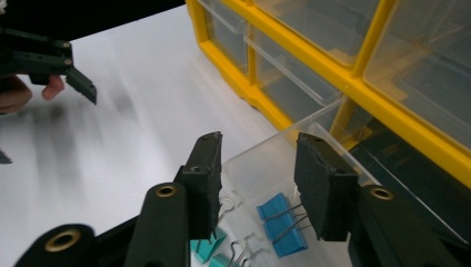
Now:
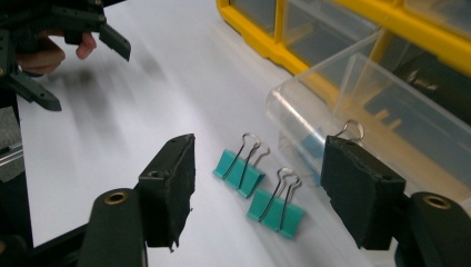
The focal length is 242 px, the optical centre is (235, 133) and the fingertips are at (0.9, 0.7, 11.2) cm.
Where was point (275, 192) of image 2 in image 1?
[231, 261]
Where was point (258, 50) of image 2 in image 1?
[234, 89]
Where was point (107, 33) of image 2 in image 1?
[73, 78]
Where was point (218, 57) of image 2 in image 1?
[193, 95]
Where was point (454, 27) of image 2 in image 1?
[410, 109]
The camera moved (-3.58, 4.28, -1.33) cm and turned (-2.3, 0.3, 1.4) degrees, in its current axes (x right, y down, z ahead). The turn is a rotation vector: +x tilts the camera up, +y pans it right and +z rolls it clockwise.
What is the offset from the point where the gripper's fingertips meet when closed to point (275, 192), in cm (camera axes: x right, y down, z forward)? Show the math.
Same point in image 1: (231, 261)
Lens distortion: small
Corrected for the turn = (231, 261) rotated by (2.3, -0.3, -1.4) degrees = (233, 249)
Parallax in y = 249 - 192 = 57 px
Pixels from centre = 249 - 133 = 116 px
Depth = (focal length · move down - pixels from centre · move ahead) / parallax = (242 · 4.28 - 116 · (-1.33)) / 57 = (1035.76 - (-154.28)) / 57 = 1190.04 / 57 = 20.9 cm
Right of the camera = (x - centre x) · depth / focal length = (275 - 235) · 20.9 / 242 = 3.5 cm
Down from the camera = (y - centre y) · depth / focal length = (192 - 133) · 20.9 / 242 = 5.1 cm
Offset = (right, down, depth) - fingertips = (3.5, 5.1, 20.9) - (0.9, 0.7, 11.2) = (2.6, 4.4, 9.7) cm
Is that point where the fingertips would close? no
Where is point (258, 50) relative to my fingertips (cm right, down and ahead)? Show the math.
Same point in image 1: (234, 89)
Lens distortion: small
Corrected for the turn = (234, 89) rotated by (2.3, -0.3, -1.4) degrees = (232, 79)
Parallax in y = 79 - 50 = 29 px
Pixels from centre = 79 - 133 = -54 px
Depth = (focal length · move down - pixels from centre · move ahead) / parallax = (242 · 4.28 - (-54) · (-1.33)) / 29 = (1035.76 - 71.82) / 29 = 963.94 / 29 = 33.2 cm
Right of the camera = (x - centre x) · depth / focal length = (258 - 235) · 33.2 / 242 = 3.2 cm
Down from the camera = (y - centre y) · depth / focal length = (50 - 133) · 33.2 / 242 = -11.4 cm
Offset = (right, down, depth) - fingertips = (3.2, -11.4, 33.2) - (0.9, 0.7, 11.2) = (2.3, -12.1, 22.0) cm
Is that point where the fingertips would close? no
